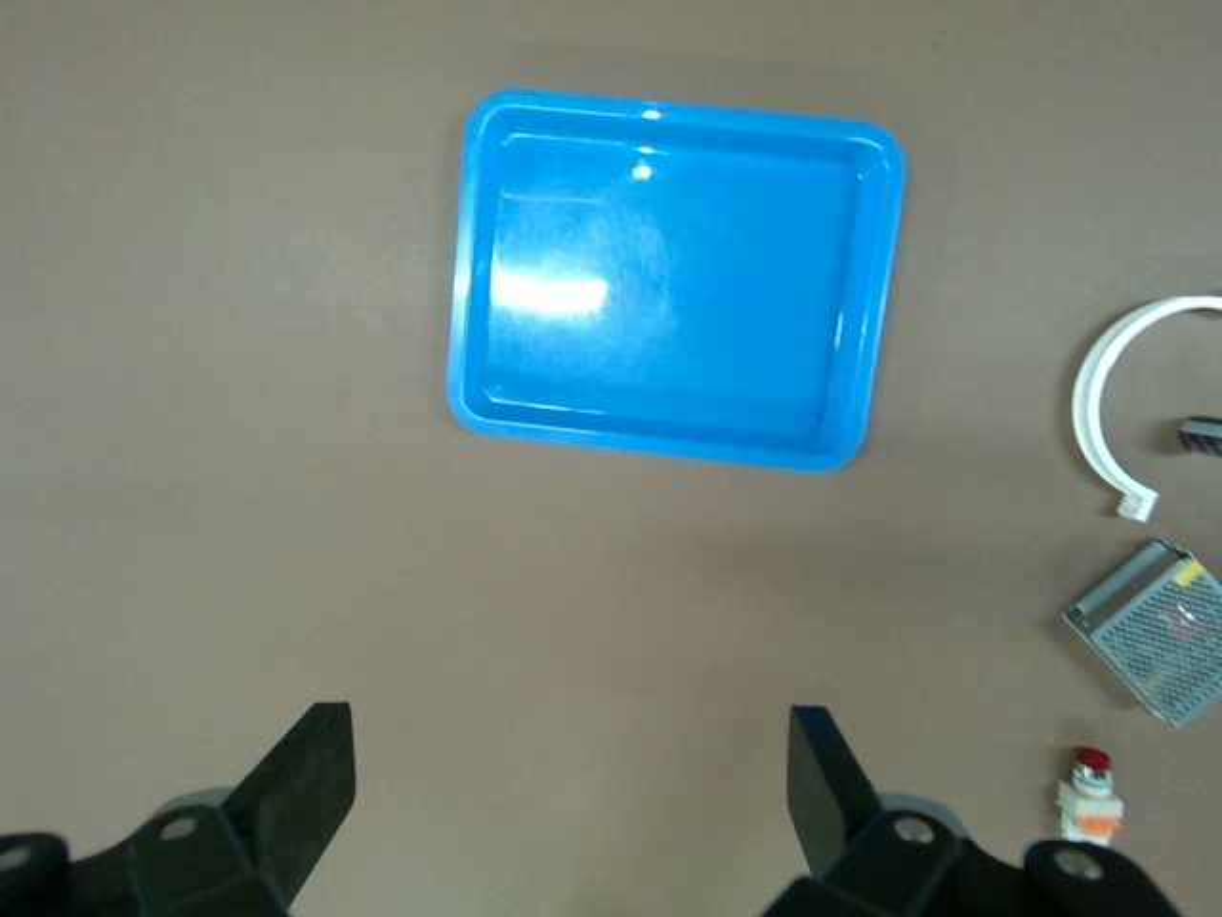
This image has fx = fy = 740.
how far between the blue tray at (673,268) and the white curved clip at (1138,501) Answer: Best guess: 41.7 cm.
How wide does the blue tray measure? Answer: Close to 33.4 cm.
